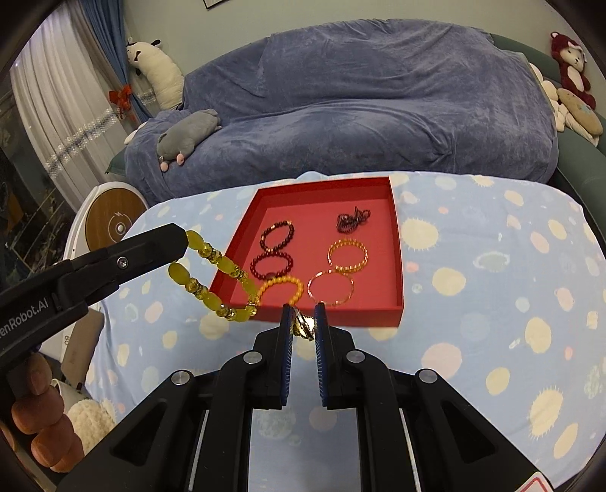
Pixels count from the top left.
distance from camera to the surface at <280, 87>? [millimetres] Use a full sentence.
From the lens, the surface at <280, 87> is about 1036 millimetres away.
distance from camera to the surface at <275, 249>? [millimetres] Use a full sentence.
From the lens, the surface at <275, 249> is about 372 millimetres away.
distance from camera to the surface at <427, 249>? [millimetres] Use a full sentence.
From the lens, the surface at <427, 249> is about 303 millimetres away.
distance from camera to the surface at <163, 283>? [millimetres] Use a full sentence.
From the lens, the surface at <163, 283> is about 397 millimetres away.
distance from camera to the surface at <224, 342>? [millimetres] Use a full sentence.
From the lens, the surface at <224, 342> is about 289 millimetres away.
